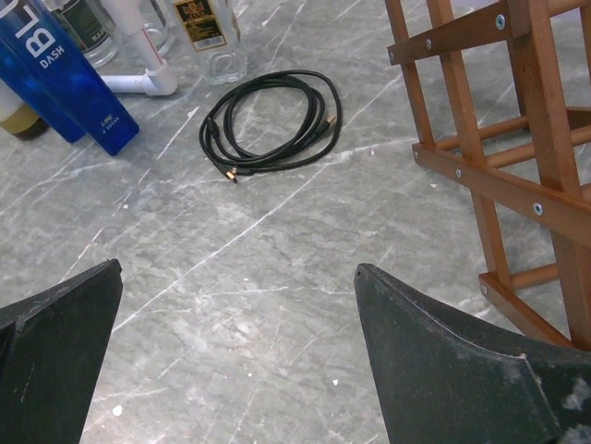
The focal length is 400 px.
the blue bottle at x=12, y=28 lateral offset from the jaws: 243 millimetres to the left.
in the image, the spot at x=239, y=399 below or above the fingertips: Below.
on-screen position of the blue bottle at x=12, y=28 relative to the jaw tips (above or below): Above.
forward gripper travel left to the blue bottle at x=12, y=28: 332 millimetres.
